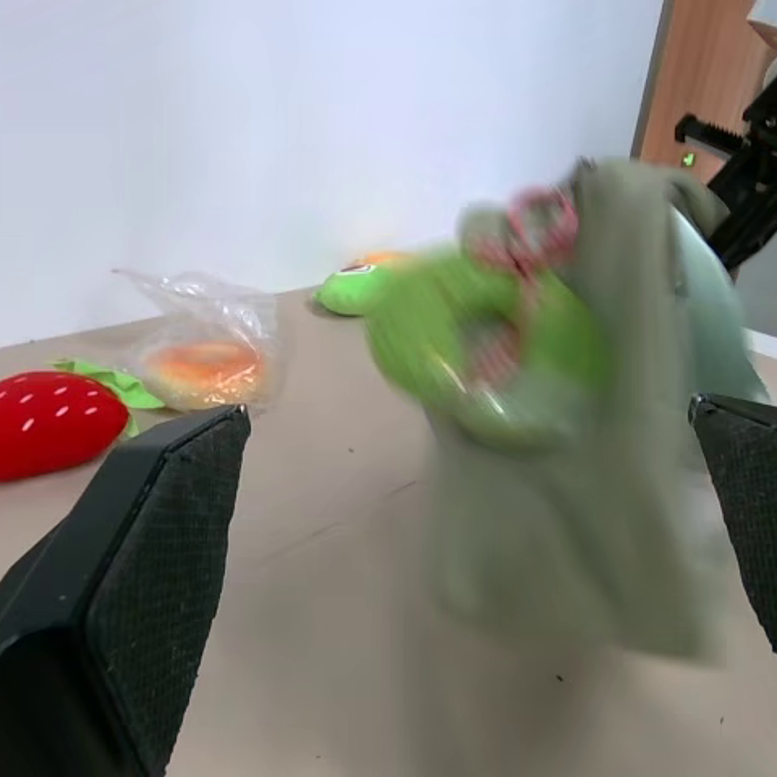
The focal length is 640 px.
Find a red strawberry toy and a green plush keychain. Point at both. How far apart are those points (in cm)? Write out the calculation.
Red strawberry toy: at (33, 426), depth ~ 40.2 cm
Green plush keychain: at (481, 334), depth ~ 19.2 cm
Difference across the image ~ 26.9 cm
Depth difference = 40.2 - 19.2 = 21.0 cm
Distance = sqrt(difference across the image**2 + depth difference**2) = sqrt(26.9**2 + 21.0**2) = 34.1 cm
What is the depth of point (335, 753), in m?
0.255
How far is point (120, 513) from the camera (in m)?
0.067
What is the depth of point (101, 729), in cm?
6.1
